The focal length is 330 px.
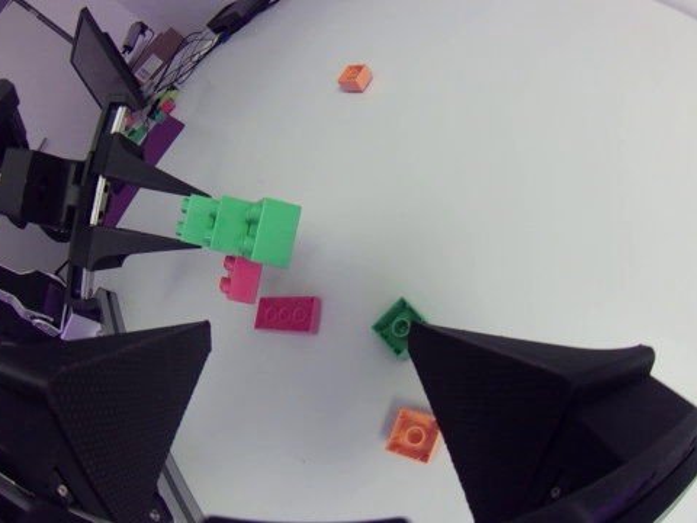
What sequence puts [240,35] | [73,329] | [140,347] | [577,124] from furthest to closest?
[240,35] > [73,329] > [577,124] > [140,347]

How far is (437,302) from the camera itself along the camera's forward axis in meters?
0.239

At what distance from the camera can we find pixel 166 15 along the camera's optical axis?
4.485ft

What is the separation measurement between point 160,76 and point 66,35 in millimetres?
1514

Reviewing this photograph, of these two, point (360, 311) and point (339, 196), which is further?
point (339, 196)

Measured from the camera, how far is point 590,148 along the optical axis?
0.213 meters

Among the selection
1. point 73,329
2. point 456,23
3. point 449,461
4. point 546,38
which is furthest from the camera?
point 73,329

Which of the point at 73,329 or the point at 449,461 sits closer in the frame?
the point at 449,461

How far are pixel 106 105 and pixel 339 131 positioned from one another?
0.253 m

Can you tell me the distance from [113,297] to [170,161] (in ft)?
0.963

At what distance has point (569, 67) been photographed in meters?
0.243

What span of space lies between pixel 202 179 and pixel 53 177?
342 millimetres

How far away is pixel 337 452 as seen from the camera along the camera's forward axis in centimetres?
22.6

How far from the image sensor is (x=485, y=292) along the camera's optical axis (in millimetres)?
224

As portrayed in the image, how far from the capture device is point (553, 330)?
0.190 metres

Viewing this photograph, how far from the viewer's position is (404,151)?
30.5cm

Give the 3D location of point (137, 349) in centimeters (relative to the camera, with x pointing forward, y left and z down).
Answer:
(6.3, 4.8, 2.1)

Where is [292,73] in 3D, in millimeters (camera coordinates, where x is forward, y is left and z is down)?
(477, 86, -310)

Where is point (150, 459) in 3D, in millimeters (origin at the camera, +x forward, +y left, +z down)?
(63, 50, 53)

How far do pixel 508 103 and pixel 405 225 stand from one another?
0.532 feet

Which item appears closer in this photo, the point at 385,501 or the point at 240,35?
the point at 385,501

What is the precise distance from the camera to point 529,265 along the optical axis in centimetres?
21.5

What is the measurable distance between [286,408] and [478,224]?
8.59 inches
